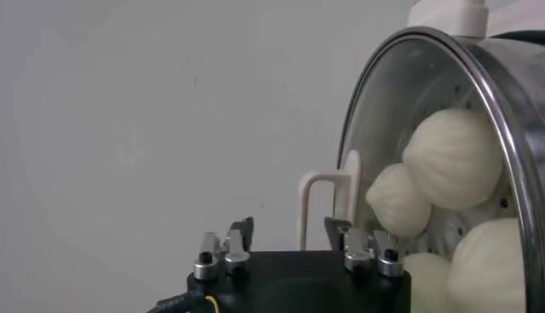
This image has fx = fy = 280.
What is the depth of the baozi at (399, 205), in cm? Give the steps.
Actual span ≈ 6.9 cm
Endpoints: (379, 174), (418, 233)
Apparent span = √((418 − 379)² + (233 − 174)²) = 71 px
Distance = focal length × actual span / apparent span = 280 × 6.9 / 71 = 27.2 cm
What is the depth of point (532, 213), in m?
0.110
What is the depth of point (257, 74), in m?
0.516
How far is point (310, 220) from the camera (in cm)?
54.6
